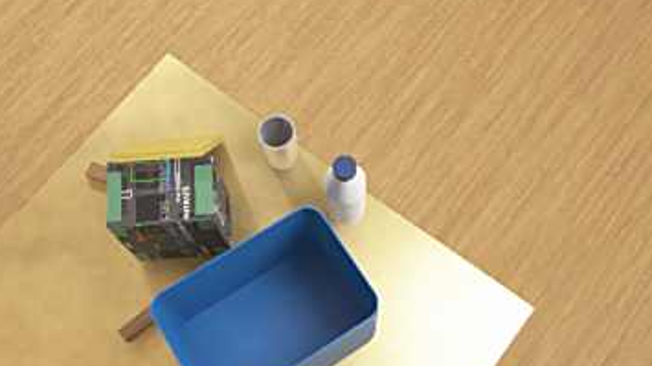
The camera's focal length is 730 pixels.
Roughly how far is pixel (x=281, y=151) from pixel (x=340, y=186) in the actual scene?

Around 0.12 m.

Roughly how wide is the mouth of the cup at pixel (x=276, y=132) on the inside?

Around 0.04 m.

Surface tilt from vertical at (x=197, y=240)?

Around 0°.

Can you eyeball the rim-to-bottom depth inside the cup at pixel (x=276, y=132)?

Around 0.07 m.

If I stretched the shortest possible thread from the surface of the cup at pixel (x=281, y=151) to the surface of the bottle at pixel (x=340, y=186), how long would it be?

Around 0.07 m.

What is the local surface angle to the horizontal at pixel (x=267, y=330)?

Around 0°.

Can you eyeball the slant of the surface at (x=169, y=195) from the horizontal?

Around 0°.

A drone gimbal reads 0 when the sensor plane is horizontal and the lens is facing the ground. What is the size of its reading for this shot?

Around 23°.

